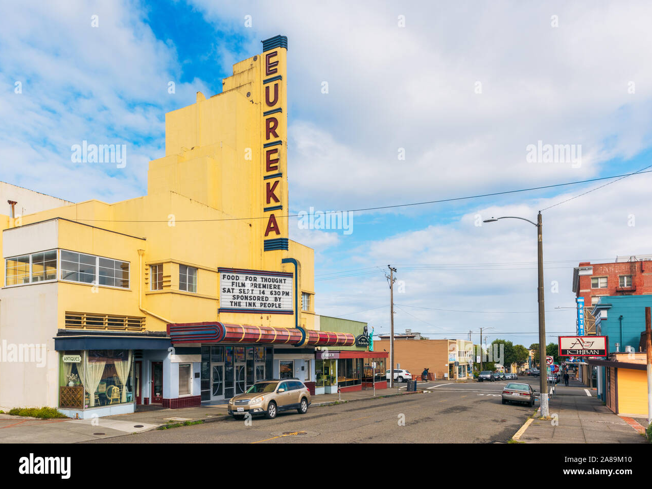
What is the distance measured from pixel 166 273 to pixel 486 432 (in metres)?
17.2

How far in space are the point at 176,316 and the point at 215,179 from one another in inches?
386

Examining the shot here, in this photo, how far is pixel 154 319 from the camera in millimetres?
27302

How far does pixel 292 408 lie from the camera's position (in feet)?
81.1

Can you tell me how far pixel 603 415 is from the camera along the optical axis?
90.2 feet

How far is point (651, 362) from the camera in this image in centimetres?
2334

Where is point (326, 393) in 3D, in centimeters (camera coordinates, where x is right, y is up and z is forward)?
(1, -1179, 4141)

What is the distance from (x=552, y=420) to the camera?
73.5ft

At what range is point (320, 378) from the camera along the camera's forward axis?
133 feet

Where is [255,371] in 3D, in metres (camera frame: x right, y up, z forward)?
(-4.42, -7.90, 32.65)

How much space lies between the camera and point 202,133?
36146 mm

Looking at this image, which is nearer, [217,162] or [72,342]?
[72,342]

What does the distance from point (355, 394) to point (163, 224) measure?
882 inches

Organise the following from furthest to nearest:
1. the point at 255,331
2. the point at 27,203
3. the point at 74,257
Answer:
the point at 27,203, the point at 255,331, the point at 74,257

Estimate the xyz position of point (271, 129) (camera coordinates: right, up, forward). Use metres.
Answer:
(-3.58, 7.55, 34.40)

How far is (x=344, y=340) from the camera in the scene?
38752mm

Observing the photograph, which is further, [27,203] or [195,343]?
[27,203]

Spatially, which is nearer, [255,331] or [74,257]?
[74,257]

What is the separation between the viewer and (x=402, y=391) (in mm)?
47415

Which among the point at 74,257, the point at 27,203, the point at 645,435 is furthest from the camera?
the point at 27,203

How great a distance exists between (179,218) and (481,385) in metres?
50.5

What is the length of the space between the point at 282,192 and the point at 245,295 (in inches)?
275

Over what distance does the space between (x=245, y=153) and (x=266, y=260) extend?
284 inches
